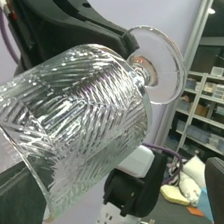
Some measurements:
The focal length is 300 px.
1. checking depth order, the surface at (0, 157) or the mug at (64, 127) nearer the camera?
The mug at (64, 127) is the nearer one.
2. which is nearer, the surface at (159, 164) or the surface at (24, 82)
the surface at (24, 82)
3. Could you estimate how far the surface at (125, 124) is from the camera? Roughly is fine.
Estimated at 15 cm.
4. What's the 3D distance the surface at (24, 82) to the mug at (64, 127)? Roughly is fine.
My estimate is 3 cm.
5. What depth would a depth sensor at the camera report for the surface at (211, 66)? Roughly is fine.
535 cm, roughly.
